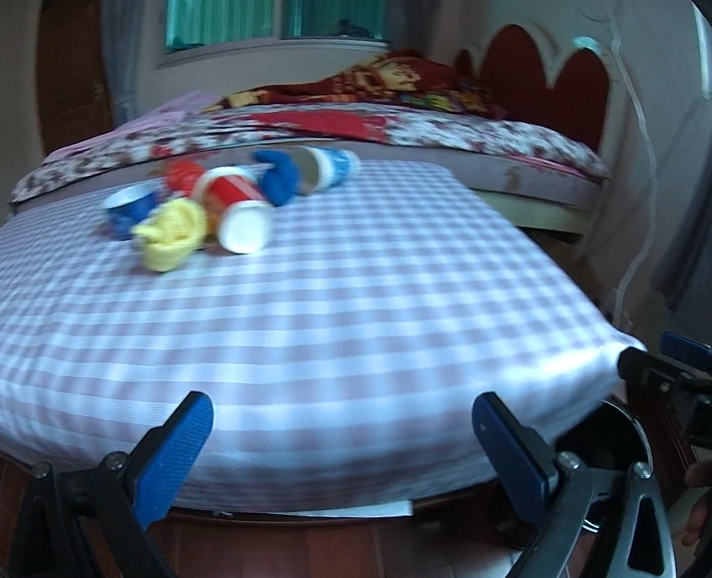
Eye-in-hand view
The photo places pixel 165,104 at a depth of 130 centimetres.
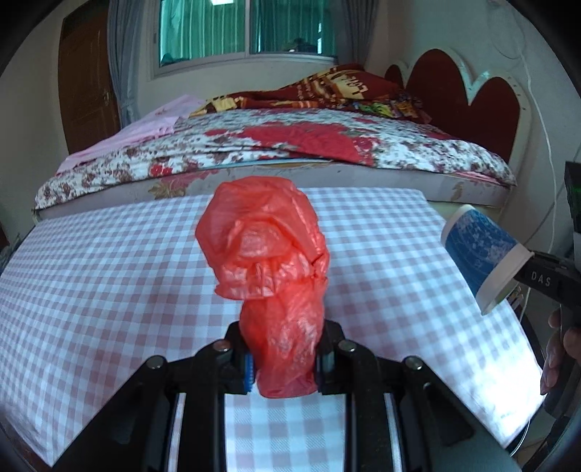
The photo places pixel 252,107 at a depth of 102 centimetres.
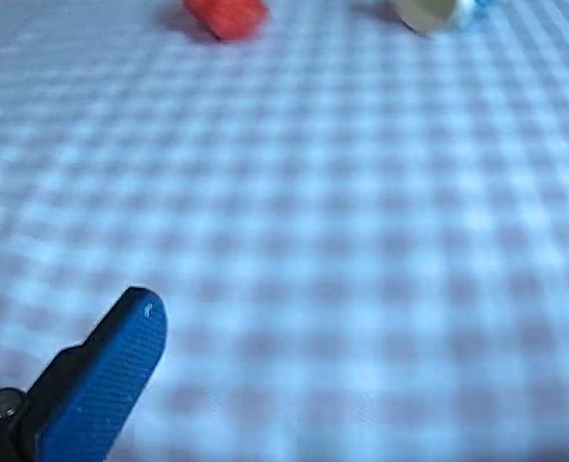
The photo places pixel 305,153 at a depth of 30 centimetres.
